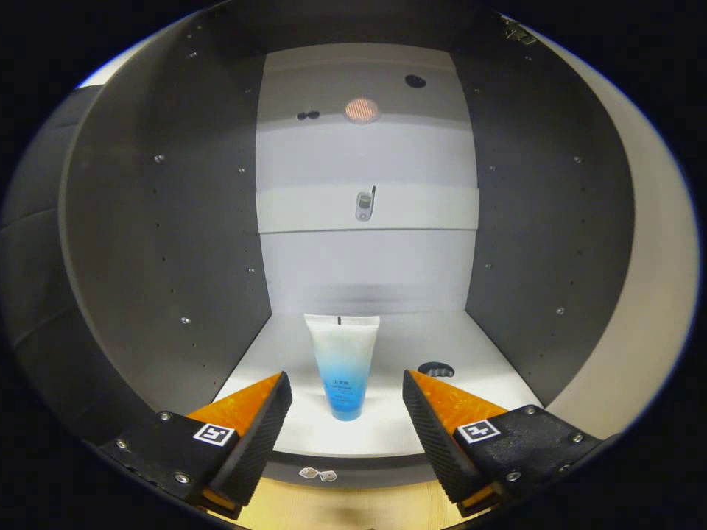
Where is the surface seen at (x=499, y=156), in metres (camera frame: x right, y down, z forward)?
(0.193, -0.167, 0.245)

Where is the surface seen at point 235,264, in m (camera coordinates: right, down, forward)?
(-0.149, -0.002, 0.280)

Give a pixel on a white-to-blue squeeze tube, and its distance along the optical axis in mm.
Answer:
(343, 366), 153 mm

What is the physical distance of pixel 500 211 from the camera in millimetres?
271

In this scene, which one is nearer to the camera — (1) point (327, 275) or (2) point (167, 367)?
(2) point (167, 367)

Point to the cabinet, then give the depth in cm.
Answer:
[167, 243], 15.7 cm

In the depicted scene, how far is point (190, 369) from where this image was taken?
0.165 metres

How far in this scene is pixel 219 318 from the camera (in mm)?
233

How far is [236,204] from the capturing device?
281 millimetres

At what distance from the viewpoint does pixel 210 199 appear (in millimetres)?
218

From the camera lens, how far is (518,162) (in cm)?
20.7

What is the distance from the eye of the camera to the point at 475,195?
330 millimetres

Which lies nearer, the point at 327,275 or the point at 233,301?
the point at 233,301

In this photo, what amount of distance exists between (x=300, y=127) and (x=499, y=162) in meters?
0.293

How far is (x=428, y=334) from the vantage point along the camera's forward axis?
32.6cm

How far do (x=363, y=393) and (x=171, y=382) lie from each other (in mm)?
166

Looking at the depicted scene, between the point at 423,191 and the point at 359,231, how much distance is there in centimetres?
12.0

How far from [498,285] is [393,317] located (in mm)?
177

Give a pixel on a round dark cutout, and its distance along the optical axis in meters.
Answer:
(436,369), 0.250 meters

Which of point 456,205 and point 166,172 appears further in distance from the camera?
point 456,205

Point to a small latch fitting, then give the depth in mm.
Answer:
[364, 205], 342 mm
